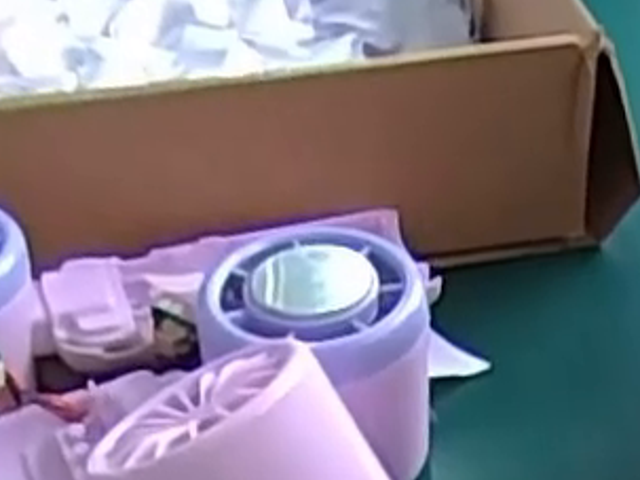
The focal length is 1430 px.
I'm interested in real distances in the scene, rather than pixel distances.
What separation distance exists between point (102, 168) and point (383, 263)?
0.097 meters

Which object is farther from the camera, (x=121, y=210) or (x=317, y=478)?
(x=121, y=210)

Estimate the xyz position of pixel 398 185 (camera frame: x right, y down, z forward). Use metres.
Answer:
(0.024, -0.017, 0.439)

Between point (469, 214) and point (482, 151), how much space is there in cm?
2.2

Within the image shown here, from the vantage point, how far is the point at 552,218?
45.0 centimetres

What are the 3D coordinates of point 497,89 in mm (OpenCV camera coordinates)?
(53, -45, 426)

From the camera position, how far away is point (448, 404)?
395 millimetres

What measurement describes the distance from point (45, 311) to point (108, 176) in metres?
0.047

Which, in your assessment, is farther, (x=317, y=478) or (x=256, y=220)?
(x=256, y=220)

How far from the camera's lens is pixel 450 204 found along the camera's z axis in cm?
44.3

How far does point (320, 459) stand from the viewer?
0.981 ft

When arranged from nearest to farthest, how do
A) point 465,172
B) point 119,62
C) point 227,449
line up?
point 227,449 < point 465,172 < point 119,62

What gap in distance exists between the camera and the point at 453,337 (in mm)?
411

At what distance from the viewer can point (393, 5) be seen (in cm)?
56.3

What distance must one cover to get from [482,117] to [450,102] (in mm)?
12

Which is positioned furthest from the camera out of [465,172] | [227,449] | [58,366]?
[465,172]

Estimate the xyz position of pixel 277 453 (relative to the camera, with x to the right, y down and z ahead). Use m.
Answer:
(-0.008, 0.044, 0.295)

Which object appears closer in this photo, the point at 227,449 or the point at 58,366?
the point at 227,449

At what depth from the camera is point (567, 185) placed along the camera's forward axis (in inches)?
17.58

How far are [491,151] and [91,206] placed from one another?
0.120 m

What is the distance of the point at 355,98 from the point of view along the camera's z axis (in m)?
0.417

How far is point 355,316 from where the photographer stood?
1.117ft

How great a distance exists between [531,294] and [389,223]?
0.050 meters
